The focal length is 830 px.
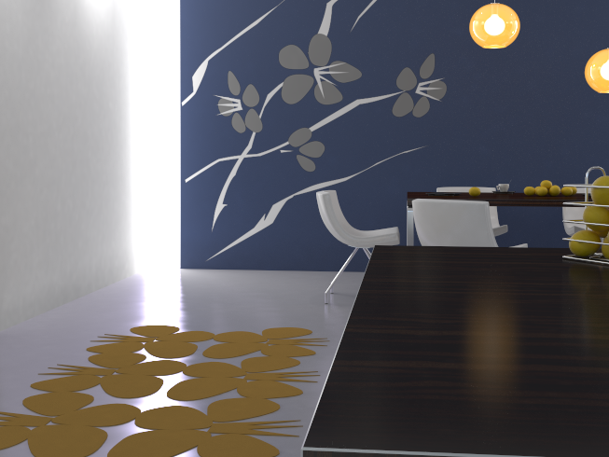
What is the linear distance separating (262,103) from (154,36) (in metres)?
1.28

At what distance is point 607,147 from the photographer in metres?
7.30

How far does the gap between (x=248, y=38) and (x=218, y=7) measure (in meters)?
0.40

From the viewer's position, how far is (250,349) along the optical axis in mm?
4565

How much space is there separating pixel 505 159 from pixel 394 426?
7093 mm

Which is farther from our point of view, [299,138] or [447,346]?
[299,138]

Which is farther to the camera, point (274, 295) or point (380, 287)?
point (274, 295)

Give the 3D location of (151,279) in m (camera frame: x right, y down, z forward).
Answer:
(-1.32, 0.43, 7.19)

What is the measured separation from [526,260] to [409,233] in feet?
13.0

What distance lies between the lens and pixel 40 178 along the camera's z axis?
18.1 ft

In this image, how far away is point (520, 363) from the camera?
30.3 inches

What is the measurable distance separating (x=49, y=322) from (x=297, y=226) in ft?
9.53

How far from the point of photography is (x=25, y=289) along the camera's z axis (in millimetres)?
5354

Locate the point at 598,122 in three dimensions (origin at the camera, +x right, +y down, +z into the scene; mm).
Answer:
(2621, -944, 7295)

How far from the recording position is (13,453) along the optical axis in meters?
2.98

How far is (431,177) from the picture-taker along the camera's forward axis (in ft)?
24.7

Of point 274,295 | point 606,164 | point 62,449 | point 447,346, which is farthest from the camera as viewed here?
point 606,164

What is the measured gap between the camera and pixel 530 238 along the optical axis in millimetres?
7453

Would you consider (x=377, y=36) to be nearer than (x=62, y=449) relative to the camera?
No

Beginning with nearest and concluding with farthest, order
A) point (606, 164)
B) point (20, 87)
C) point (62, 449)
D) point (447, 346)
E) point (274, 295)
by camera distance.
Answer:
point (447, 346), point (62, 449), point (20, 87), point (274, 295), point (606, 164)

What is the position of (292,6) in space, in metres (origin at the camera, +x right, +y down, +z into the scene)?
(-0.11, -2.05, 7.54)

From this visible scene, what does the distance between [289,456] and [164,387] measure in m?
1.05

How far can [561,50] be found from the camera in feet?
23.9
